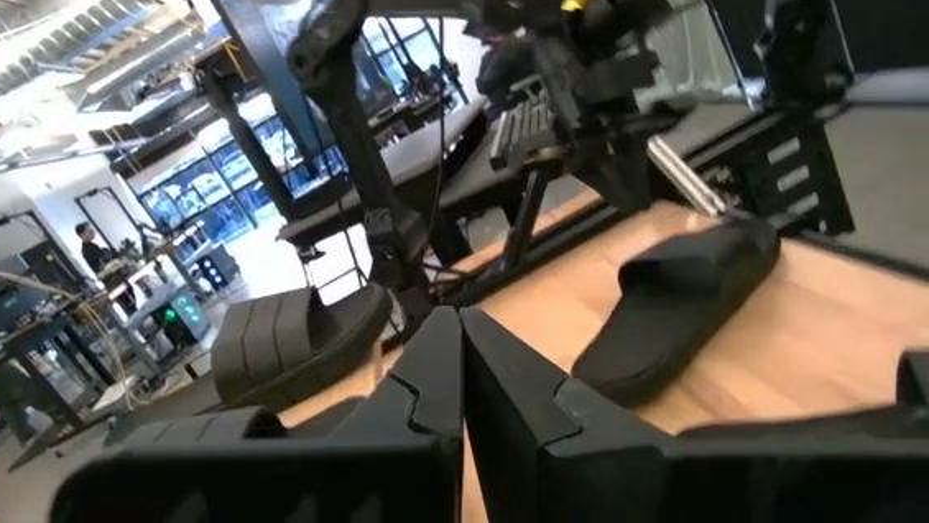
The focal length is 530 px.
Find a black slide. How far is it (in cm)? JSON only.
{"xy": [689, 282], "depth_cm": 47.7}
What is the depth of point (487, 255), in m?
0.87
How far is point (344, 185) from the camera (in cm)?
126.1
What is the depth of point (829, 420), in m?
0.30
